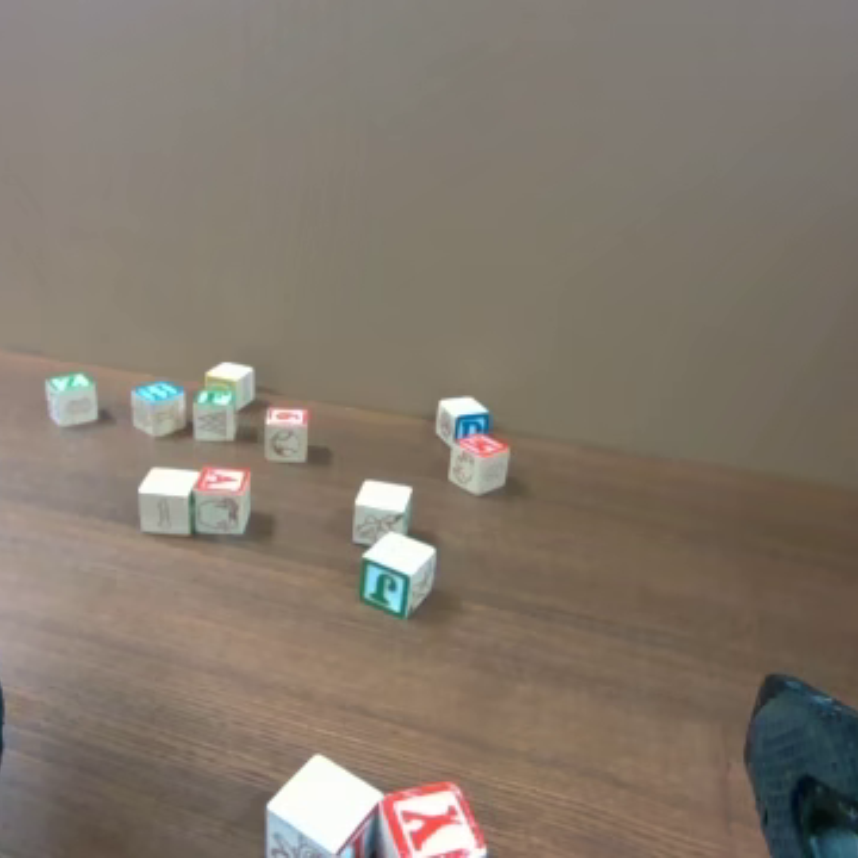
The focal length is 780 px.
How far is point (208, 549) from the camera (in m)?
0.453
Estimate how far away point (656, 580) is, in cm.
45.5
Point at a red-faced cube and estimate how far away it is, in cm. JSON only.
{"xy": [427, 825], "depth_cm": 26.2}
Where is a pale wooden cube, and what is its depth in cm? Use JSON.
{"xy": [222, 492], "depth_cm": 45.7}
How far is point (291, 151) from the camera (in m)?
0.588
